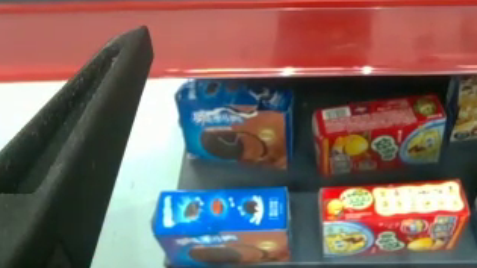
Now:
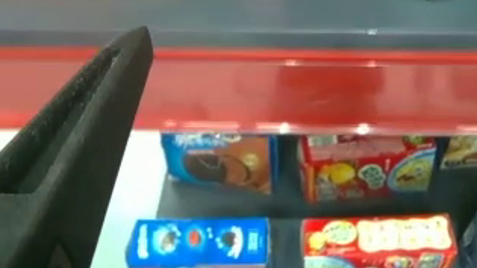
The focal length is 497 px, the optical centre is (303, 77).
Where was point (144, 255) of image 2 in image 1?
[169, 224]
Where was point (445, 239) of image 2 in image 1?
[458, 203]
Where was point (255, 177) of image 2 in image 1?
[271, 152]
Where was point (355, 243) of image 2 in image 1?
[371, 207]
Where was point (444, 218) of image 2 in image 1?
[456, 183]
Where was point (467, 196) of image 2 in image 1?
[476, 164]
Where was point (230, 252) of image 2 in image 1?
[252, 219]
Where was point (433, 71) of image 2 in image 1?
[450, 12]
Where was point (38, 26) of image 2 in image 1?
out of view
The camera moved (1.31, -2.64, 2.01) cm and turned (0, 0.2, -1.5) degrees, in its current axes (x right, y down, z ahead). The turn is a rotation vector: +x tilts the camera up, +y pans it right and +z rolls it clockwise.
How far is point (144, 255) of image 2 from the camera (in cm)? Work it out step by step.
Same point in image 1: (169, 224)
Lens distortion: small
Without the rotation = (169, 224) rotated by (0, -0.2, 1.5) degrees = (163, 221)
Disparity in y = 221 - 255 = -34 px
Pixels from centre = 221 - 77 = 144 px
Depth = (focal length * move down - pixels from centre * move ahead) / disparity = (497 * (-2.64) - 144 * 2.01) / (-34) = (-1312.08 - 289.44) / (-34) = -1601.52 / (-34) = 47.1 cm
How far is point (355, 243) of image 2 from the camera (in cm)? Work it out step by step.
Same point in image 1: (371, 207)
Lens distortion: small
Without the rotation = (371, 207) rotated by (0, -0.2, 1.5) degrees = (366, 209)
Disparity in y = 209 - 243 = -34 px
Pixels from centre = 209 - 77 = 132 px
Depth = (focal length * move down - pixels from centre * move ahead) / disparity = (497 * (-2.64) - 132 * 2.01) / (-34) = (-1312.08 - 265.32) / (-34) = -1577.4 / (-34) = 46.4 cm
